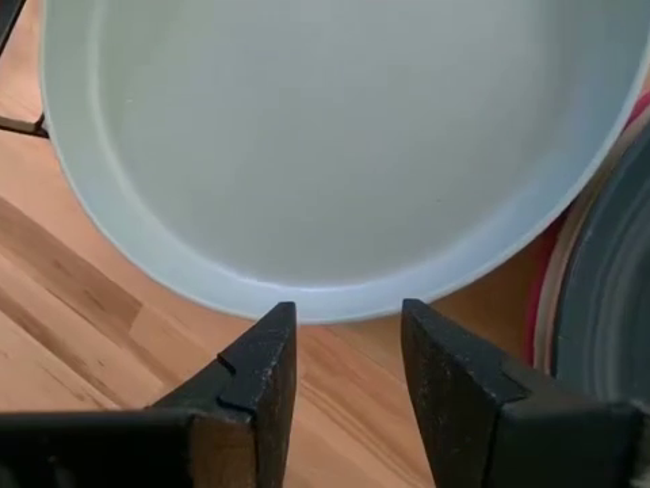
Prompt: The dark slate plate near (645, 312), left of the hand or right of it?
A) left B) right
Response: B)

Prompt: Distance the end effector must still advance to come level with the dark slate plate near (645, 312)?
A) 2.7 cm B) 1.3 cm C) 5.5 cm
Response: B)

